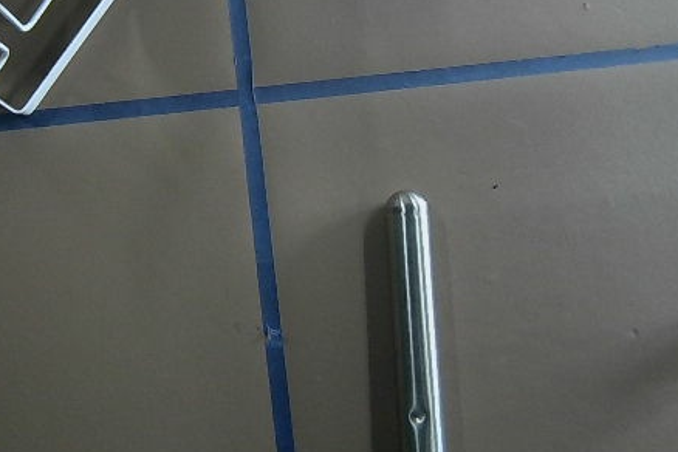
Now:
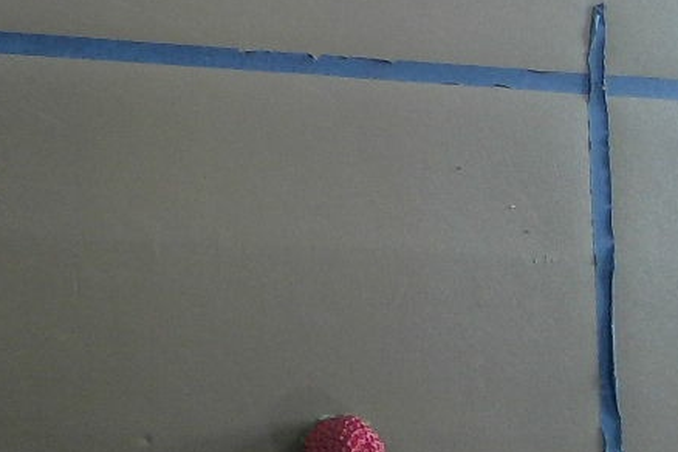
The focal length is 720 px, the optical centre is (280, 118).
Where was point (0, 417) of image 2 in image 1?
[536, 332]
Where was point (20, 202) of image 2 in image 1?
[513, 184]
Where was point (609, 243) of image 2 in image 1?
out of view
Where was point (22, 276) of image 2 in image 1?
[526, 235]
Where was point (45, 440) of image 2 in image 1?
[568, 342]
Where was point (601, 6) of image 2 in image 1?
out of view
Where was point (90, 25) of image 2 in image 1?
[529, 49]
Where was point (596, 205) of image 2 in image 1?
out of view
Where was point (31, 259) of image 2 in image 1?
[530, 223]
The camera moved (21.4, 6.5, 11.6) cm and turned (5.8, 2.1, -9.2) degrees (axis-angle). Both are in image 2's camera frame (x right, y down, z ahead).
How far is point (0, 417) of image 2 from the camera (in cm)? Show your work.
In image 1: (536, 332)
Lens distortion: small
Corrected for the turn = (536, 332) rotated by (-5.8, -2.1, 9.2) degrees = (472, 449)
Shift in x = 472 - 0 = 472 px
Pixels from centre = 472 - 280 = 192 px
Depth = (focal length * move right - pixels from centre * move ahead) / shift = (720 * 21.4 - 192 * 11.6) / 472 = (15408 - 2227.2) / 472 = 13180.8 / 472 = 27.9 cm
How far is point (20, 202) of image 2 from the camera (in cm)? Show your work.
In image 1: (513, 184)
Lens distortion: small
Corrected for the turn = (513, 184) rotated by (-5.8, -2.1, 9.2) degrees = (469, 292)
Shift in x = 469 - 20 = 449 px
Pixels from centre = 469 - 280 = 189 px
Depth = (focal length * move right - pixels from centre * move ahead) / shift = (720 * 21.4 - 189 * 11.6) / 449 = (15408 - 2192.4) / 449 = 13215.6 / 449 = 29.4 cm
